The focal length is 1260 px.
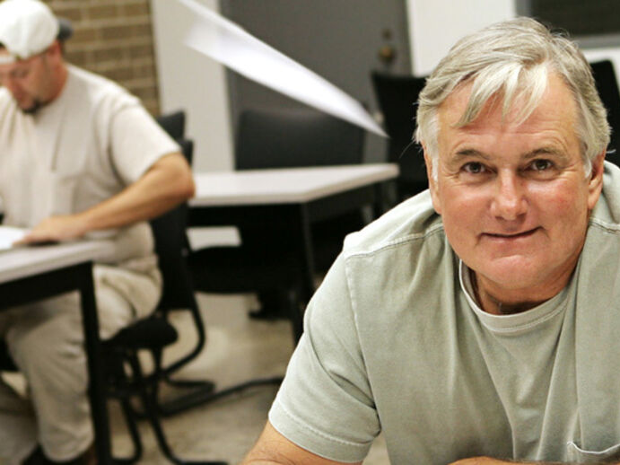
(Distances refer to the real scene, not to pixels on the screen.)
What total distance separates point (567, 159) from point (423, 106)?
0.16 meters

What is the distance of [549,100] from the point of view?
126 centimetres

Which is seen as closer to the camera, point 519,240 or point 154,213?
point 519,240

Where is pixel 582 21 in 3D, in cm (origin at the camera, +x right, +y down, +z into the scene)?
(133, -103, 619)

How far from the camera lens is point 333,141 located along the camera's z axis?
4.52m

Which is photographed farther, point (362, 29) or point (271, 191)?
point (362, 29)

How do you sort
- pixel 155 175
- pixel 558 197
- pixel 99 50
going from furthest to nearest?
pixel 99 50, pixel 155 175, pixel 558 197

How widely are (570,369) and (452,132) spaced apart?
0.28m

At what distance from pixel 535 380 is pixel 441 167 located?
0.81 ft

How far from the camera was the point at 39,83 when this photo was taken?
3.49 meters

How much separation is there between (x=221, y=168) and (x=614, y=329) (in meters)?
5.76

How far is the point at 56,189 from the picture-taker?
3515 millimetres

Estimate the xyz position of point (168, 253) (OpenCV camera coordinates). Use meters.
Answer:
(-0.40, 0.06, 3.60)

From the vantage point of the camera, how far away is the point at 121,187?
3.58 meters

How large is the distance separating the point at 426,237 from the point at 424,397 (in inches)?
7.1

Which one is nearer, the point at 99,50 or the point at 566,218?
the point at 566,218

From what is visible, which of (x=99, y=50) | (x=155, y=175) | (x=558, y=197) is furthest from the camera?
(x=99, y=50)

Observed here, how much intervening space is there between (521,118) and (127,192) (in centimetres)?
224

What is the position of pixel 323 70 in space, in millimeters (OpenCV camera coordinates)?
(71, -861, 6720)

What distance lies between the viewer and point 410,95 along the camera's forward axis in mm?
4282

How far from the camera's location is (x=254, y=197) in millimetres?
3783

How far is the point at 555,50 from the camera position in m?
1.28

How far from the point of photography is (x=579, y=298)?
52.1 inches
